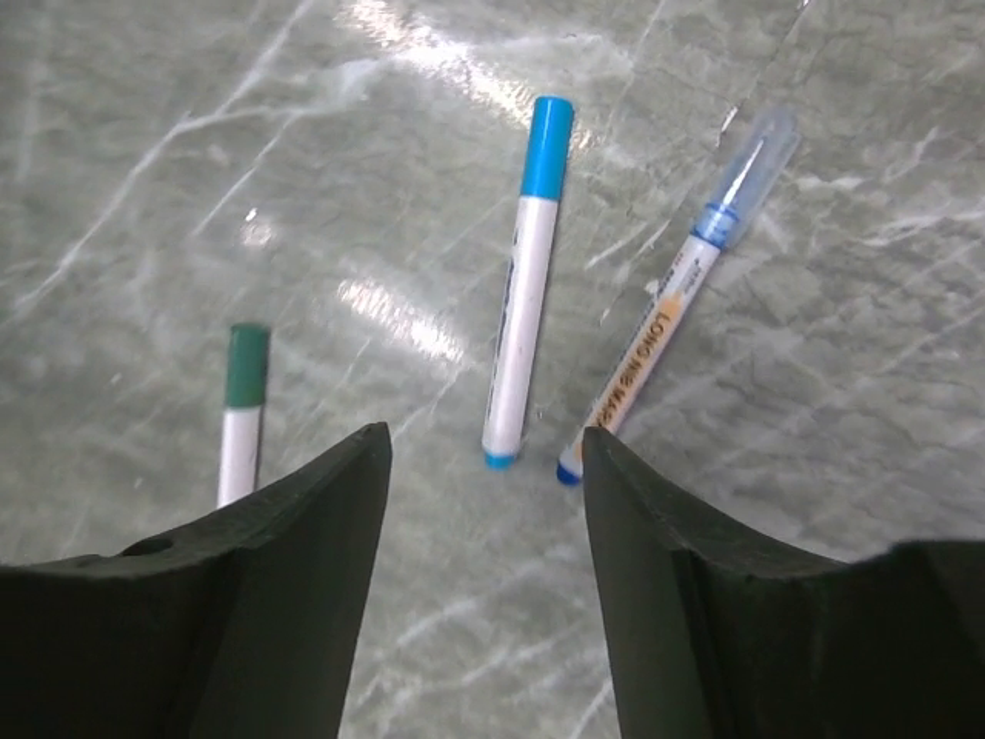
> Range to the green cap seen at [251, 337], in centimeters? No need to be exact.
I'd say 22 cm.
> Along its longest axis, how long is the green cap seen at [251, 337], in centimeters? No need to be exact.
I'd put the green cap seen at [251, 337] at 3 cm.
